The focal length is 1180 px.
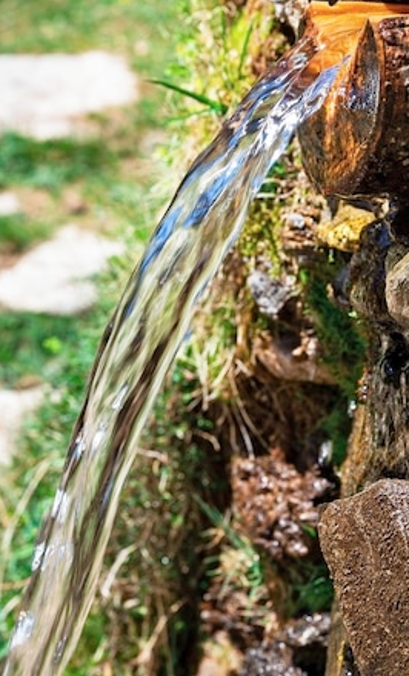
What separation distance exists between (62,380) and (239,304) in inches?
41.5

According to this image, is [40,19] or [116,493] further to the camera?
[40,19]

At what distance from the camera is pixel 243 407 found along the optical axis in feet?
9.52

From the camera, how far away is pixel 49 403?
3681 mm

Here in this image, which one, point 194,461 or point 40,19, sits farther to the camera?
point 40,19

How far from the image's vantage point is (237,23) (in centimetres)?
288

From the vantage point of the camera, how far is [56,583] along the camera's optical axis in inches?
99.1

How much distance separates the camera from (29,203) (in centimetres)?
657

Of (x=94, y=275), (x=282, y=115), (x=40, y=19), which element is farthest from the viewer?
(x=40, y=19)

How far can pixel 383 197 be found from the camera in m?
1.89

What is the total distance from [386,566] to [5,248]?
4600 mm

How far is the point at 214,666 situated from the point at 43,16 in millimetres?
6713

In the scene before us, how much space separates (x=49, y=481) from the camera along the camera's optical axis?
3497mm

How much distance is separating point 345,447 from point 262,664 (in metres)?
0.59

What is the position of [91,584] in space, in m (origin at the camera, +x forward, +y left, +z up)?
(2.47, 0.24, -0.52)

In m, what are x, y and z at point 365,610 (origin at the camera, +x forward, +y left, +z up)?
(1.73, -0.24, -0.40)

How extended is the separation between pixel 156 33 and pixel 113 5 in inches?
42.7

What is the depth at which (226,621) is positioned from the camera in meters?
3.06

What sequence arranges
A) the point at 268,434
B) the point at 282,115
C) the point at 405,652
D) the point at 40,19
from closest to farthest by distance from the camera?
1. the point at 405,652
2. the point at 282,115
3. the point at 268,434
4. the point at 40,19

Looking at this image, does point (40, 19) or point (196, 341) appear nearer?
point (196, 341)

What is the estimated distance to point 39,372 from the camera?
4907 millimetres

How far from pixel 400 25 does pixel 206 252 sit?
0.65 m

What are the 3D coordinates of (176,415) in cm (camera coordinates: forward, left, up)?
(311, 7, -20)
